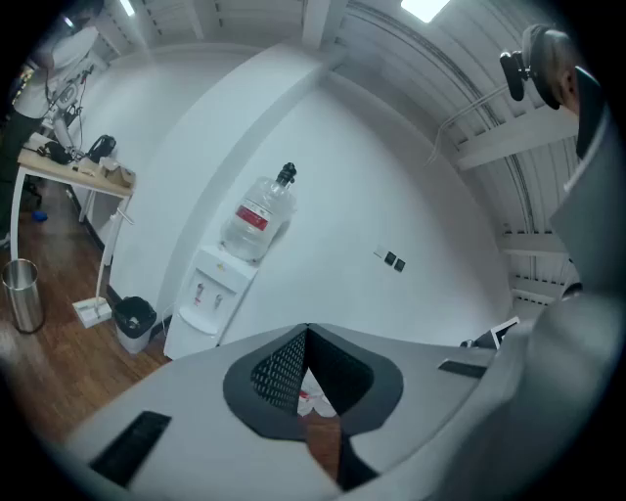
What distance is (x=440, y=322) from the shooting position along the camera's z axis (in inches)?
54.73

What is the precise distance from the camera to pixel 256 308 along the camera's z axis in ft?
3.242

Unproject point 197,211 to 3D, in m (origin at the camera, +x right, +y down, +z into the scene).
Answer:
(-0.645, -0.193, 0.712)

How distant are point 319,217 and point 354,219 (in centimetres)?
27.9

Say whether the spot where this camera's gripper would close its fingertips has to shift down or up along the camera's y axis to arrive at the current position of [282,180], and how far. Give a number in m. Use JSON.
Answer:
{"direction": "up", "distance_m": 0.437}

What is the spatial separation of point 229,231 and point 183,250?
37.3 cm

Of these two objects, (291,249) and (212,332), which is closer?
(212,332)

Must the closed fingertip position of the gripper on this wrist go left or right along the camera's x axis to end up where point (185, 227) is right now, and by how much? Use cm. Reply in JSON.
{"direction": "left", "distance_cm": 69.8}

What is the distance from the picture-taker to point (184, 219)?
0.658 metres

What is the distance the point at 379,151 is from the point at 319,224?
88.5cm

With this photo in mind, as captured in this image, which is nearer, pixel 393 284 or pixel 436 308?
pixel 393 284

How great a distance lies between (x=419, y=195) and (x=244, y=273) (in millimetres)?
1620

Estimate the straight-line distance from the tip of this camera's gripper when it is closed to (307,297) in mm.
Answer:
1001

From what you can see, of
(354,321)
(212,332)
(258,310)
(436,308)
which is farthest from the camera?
(436,308)

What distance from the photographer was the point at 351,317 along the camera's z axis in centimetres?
112.9

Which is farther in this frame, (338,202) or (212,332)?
(338,202)

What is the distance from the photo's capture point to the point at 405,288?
48.27 inches

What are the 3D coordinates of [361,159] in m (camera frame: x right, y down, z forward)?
(0.423, -0.719, 1.089)

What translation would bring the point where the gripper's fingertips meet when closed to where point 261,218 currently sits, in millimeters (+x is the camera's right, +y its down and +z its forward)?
(-255, -191, 614)

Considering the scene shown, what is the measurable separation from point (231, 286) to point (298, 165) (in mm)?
905

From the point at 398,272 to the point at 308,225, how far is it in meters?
0.905

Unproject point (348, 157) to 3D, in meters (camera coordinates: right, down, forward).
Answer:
(0.308, -0.714, 1.067)

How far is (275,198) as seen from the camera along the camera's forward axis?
29.56 inches

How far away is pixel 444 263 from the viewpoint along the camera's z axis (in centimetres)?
133.2

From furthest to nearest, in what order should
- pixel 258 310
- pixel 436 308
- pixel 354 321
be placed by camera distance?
pixel 436 308 → pixel 354 321 → pixel 258 310

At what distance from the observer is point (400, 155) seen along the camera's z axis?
116.3 cm

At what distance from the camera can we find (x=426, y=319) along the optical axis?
132.3 cm
